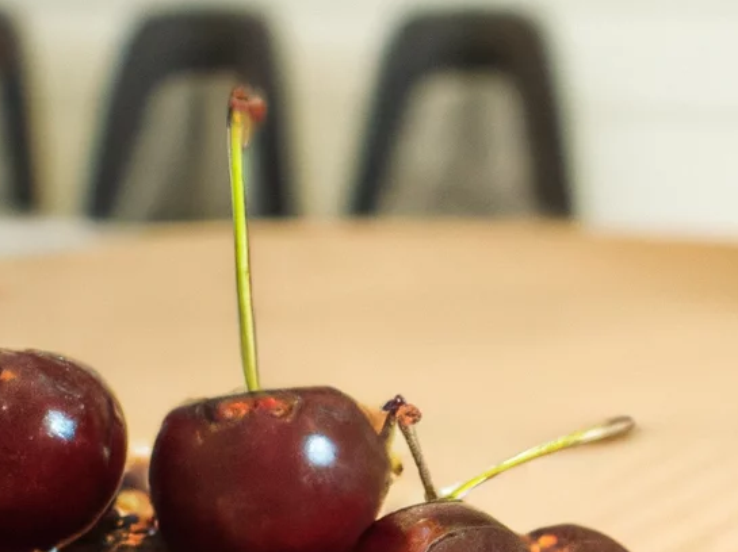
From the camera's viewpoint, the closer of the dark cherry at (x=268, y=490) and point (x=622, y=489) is the dark cherry at (x=268, y=490).
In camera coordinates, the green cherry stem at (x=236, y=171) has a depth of 23.7 centimetres.
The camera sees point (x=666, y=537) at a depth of 30.5 centimetres.
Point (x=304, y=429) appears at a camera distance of 23.2 centimetres.
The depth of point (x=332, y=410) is 23.3 centimetres.
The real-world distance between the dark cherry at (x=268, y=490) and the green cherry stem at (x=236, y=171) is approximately 3.5 centimetres.
